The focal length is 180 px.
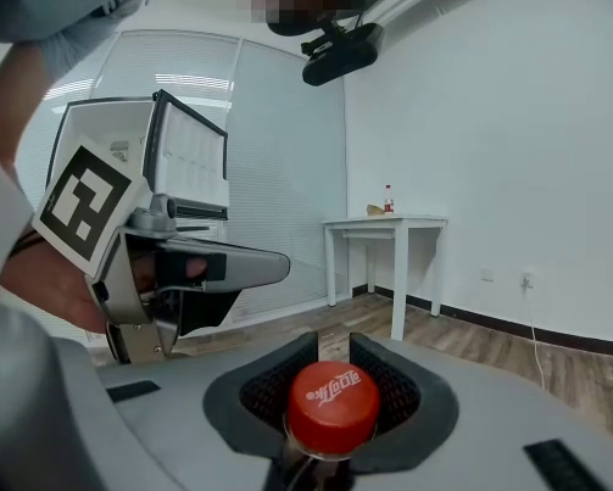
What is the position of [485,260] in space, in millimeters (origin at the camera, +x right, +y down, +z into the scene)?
(1147, 105, 856)

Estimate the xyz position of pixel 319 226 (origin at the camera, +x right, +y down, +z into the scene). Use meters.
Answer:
(0.113, -0.168, 1.567)

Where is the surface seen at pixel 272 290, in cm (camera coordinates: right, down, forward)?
(-26.9, 35.0, 142.2)

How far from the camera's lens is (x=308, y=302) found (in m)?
1.57

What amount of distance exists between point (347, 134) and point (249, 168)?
101.1 centimetres

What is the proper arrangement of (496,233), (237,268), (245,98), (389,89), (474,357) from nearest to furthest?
1. (237,268)
2. (474,357)
3. (496,233)
4. (245,98)
5. (389,89)

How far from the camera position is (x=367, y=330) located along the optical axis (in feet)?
3.71

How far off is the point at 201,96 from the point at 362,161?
1.46 metres

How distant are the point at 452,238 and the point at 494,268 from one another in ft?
1.17

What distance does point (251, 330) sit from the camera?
1.23m

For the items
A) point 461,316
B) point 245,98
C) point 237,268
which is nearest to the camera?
point 237,268

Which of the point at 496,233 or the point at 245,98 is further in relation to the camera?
the point at 245,98

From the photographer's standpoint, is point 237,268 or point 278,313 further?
point 278,313

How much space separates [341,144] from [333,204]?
0.60 metres

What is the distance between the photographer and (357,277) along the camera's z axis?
5.855 feet

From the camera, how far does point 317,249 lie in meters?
1.58

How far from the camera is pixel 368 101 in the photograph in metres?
1.57

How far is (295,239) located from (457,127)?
1496mm

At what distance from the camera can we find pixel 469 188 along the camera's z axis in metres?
0.90

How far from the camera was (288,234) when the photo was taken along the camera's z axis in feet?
4.76

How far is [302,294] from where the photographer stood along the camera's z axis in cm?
154.4

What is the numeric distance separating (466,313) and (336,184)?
1.50 metres
